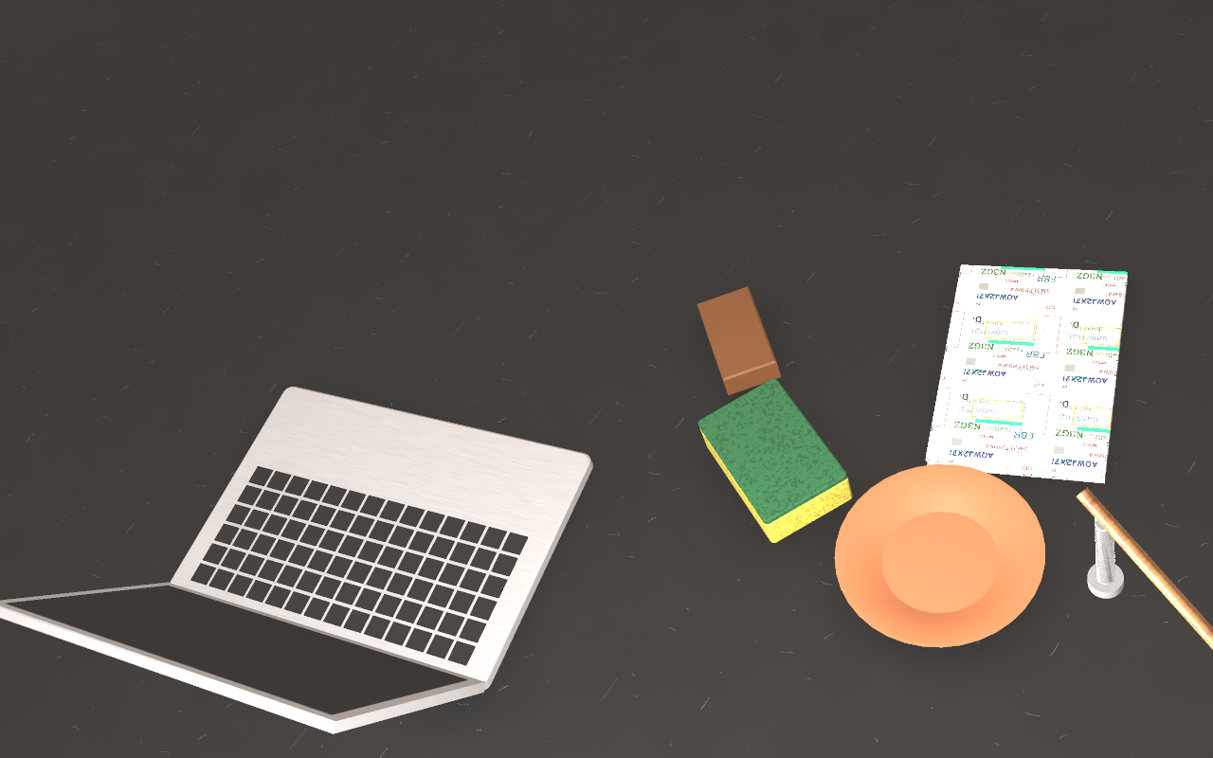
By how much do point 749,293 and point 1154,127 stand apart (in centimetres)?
36.2

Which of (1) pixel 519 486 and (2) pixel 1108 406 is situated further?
(1) pixel 519 486

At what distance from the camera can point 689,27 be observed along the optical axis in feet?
4.843

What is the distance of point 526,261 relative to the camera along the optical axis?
1.356 m

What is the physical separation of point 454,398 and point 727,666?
0.351m

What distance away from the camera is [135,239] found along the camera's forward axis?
4.968 feet

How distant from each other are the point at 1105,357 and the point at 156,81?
3.439 ft

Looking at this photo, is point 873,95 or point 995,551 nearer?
point 995,551

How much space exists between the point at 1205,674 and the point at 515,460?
1.734 ft

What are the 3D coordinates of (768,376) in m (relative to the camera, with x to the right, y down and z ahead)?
(0.127, -0.002, 1.205)

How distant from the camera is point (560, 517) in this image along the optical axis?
1.175 metres

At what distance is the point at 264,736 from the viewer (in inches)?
45.17

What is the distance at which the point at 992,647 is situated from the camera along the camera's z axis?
1036 millimetres

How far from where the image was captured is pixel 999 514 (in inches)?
42.50

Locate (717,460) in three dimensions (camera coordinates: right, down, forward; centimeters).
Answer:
(8.5, 6.3, 117.0)

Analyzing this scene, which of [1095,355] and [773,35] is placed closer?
[1095,355]

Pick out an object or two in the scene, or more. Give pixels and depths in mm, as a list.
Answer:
- laptop (344, 567): 1201 mm
- sponge (775, 460): 1126 mm

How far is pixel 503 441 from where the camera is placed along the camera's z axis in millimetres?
1232
